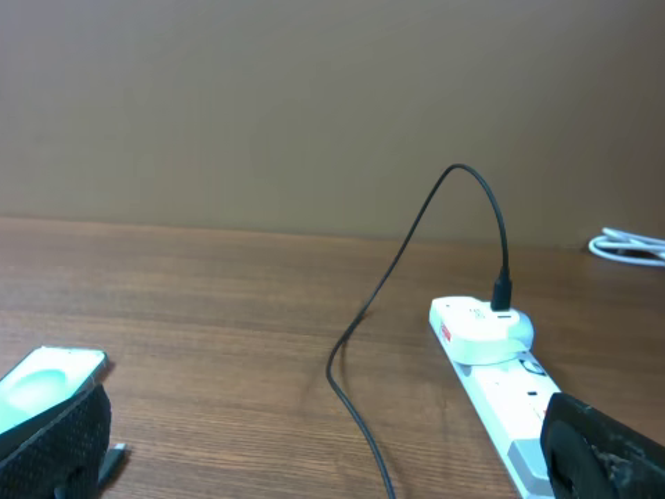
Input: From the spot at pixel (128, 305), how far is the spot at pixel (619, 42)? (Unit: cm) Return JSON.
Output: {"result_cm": 62.6}
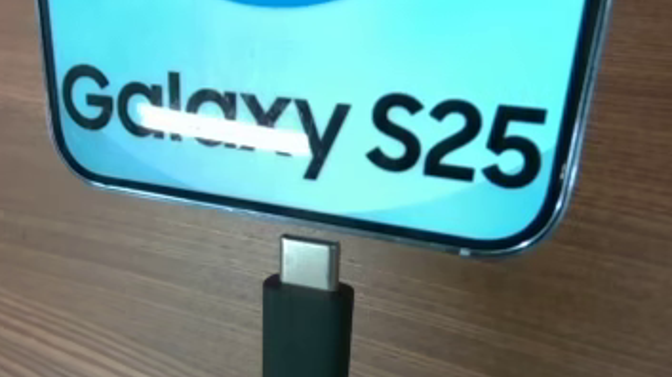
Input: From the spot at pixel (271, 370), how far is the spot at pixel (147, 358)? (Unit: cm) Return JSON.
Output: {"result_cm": 27.9}
